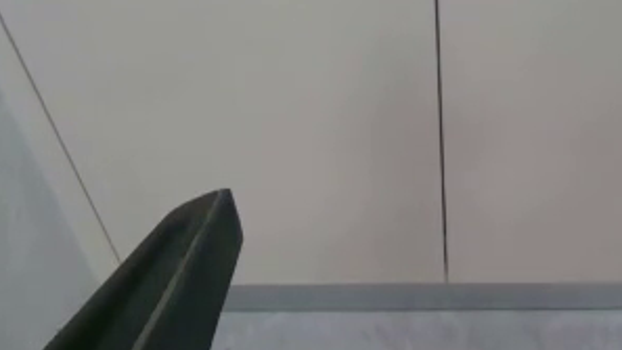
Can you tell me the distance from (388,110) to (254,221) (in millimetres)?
224

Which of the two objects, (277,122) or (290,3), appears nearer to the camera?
(290,3)

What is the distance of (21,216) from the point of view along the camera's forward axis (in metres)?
0.804

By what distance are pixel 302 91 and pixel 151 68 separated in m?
0.149

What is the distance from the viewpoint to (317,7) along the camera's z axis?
2.170 ft

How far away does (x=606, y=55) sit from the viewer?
63.8cm

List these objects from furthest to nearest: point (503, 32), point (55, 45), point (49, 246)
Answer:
point (49, 246) → point (55, 45) → point (503, 32)

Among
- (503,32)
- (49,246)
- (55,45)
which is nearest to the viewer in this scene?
(503,32)

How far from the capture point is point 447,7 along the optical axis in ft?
2.101

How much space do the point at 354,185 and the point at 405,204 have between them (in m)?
0.063

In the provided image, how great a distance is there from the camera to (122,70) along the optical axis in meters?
0.738

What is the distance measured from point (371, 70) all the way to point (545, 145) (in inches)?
8.04

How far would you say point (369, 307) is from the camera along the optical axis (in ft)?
3.207

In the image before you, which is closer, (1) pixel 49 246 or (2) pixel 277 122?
(2) pixel 277 122

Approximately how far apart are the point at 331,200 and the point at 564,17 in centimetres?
33.2

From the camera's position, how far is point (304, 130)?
0.752m

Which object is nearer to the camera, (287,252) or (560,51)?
(560,51)

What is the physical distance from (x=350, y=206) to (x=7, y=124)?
14.50 inches

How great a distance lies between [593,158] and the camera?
71.4 cm

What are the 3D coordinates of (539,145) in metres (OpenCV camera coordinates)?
(0.246, -0.033, 0.716)

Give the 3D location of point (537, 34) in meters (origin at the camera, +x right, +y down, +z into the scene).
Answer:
(0.216, -0.135, 0.640)

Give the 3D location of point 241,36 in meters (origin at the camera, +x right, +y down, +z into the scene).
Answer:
(-0.062, -0.131, 0.695)

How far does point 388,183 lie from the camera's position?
78.1 centimetres
